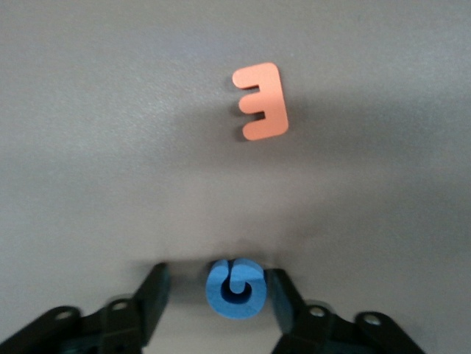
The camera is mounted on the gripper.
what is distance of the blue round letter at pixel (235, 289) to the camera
144 millimetres
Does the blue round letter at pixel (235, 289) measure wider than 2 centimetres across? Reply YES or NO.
YES
